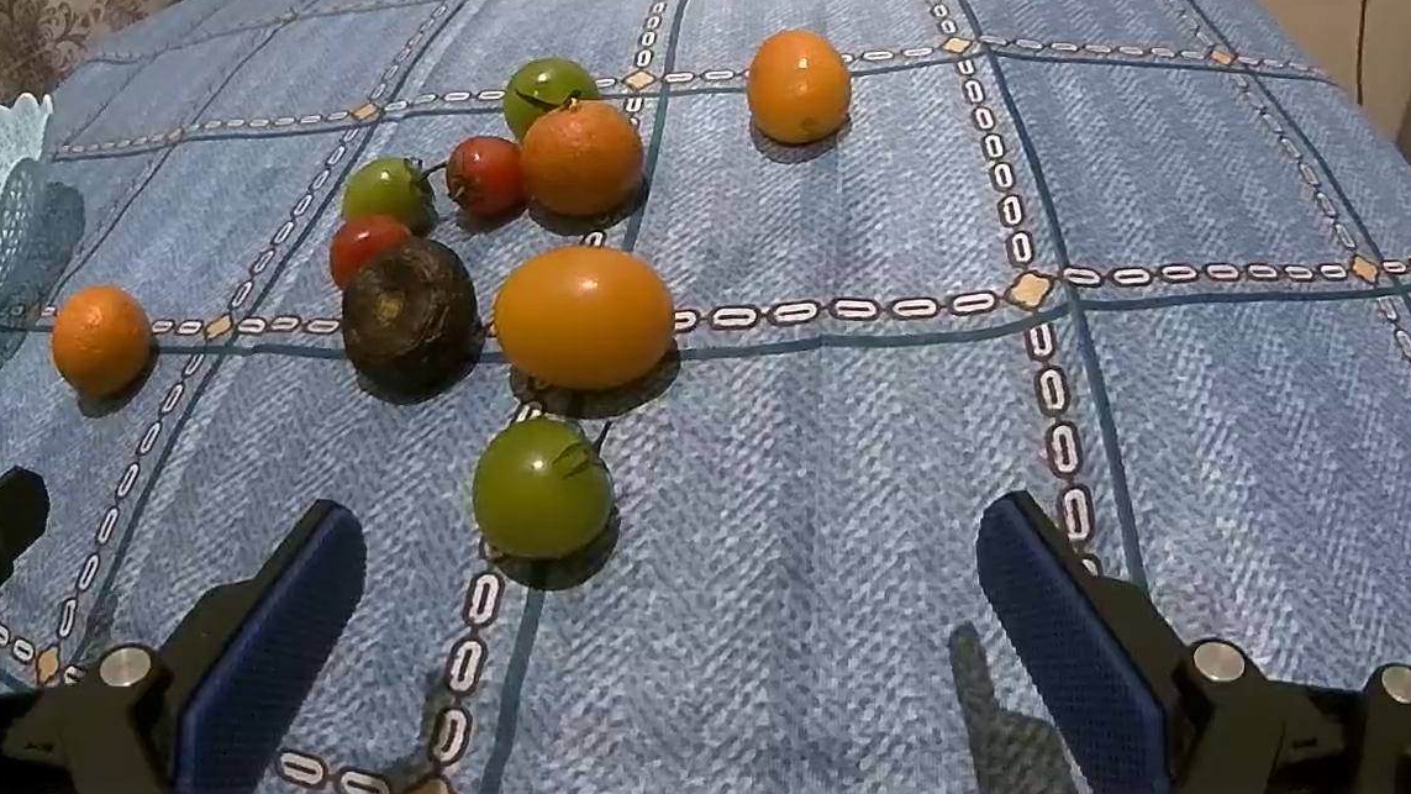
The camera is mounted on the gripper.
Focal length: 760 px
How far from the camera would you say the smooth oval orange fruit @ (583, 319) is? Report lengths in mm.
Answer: around 172mm
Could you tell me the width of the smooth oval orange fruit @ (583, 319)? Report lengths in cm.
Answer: around 4.4cm
